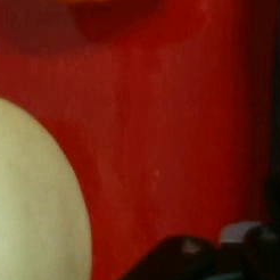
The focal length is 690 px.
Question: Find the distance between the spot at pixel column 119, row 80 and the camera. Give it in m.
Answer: Roughly 0.229 m.

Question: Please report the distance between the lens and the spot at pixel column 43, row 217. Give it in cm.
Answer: That's 19.7 cm.

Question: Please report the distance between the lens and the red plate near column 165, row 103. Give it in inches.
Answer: 8.9 in, roughly.

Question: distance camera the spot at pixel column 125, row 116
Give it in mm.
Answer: Close to 228 mm.

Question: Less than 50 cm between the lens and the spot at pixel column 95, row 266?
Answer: Yes.

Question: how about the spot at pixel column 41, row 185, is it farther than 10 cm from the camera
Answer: Yes.

